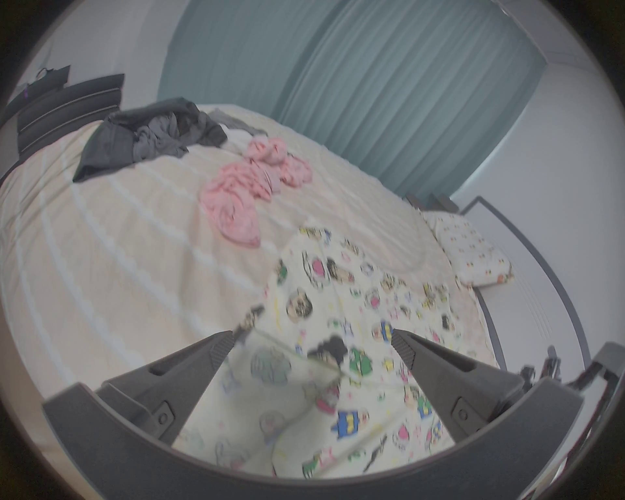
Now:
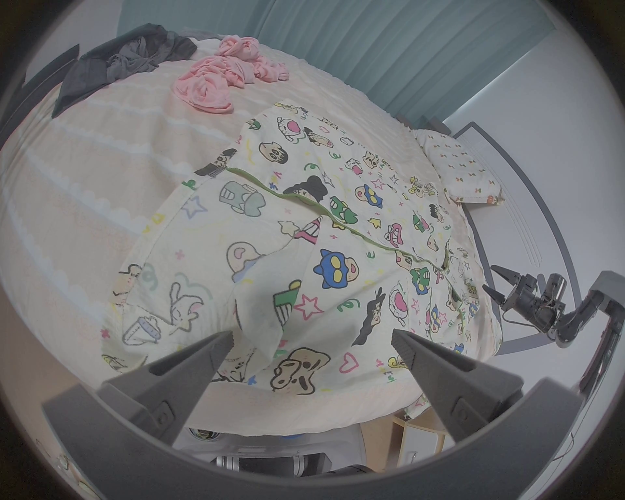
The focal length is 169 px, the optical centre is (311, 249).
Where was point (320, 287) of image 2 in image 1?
[334, 440]
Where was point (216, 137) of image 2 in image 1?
[244, 286]
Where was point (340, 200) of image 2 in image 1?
[358, 349]
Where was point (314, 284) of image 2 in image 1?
[330, 438]
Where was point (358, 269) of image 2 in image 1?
[369, 416]
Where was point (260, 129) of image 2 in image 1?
[286, 278]
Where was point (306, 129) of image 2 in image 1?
[329, 262]
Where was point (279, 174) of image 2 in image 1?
[304, 332]
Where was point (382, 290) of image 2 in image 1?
[387, 435]
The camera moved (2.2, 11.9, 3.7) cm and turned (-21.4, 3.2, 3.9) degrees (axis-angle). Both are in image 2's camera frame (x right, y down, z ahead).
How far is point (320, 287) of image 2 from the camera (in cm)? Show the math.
Match in image 1: (334, 440)
Lens distortion: too large to triangulate
Depth ~ 15.9 cm
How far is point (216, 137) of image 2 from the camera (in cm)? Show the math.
Match in image 1: (244, 286)
Lens distortion: too large to triangulate
Depth ~ 17.4 cm
